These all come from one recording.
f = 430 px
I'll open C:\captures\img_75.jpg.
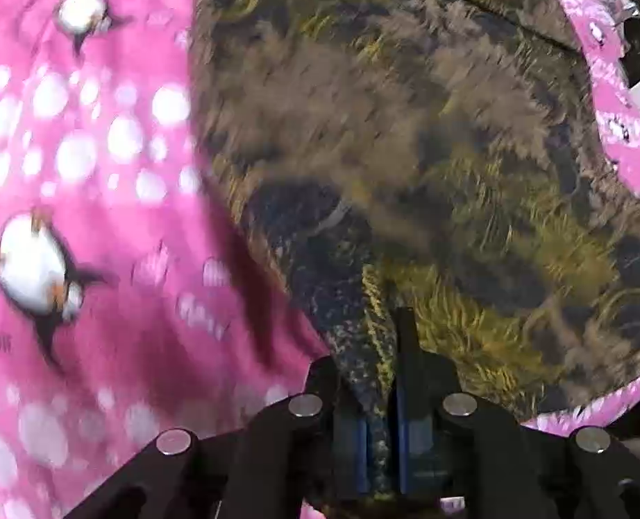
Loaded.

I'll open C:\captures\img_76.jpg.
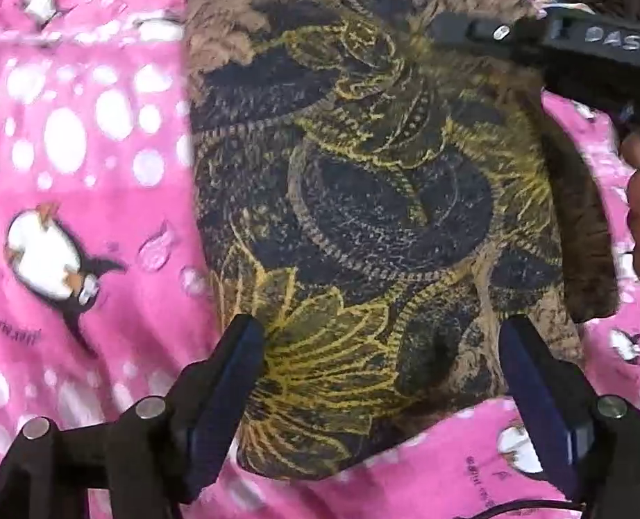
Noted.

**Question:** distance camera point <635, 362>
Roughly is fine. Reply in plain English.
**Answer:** Estimated at 29 centimetres.

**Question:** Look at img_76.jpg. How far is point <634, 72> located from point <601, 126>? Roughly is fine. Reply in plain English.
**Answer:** ~44 centimetres

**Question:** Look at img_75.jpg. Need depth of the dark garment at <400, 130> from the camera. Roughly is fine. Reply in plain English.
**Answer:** 26 centimetres.

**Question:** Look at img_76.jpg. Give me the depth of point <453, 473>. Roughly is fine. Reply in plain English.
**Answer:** The depth is 18 centimetres.

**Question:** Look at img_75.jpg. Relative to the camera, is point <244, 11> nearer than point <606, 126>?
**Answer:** yes

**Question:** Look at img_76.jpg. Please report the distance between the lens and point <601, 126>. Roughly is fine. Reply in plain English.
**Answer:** I'd say 45 centimetres.

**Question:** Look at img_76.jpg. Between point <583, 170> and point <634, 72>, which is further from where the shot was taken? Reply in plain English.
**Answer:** Point <583, 170> is farther.

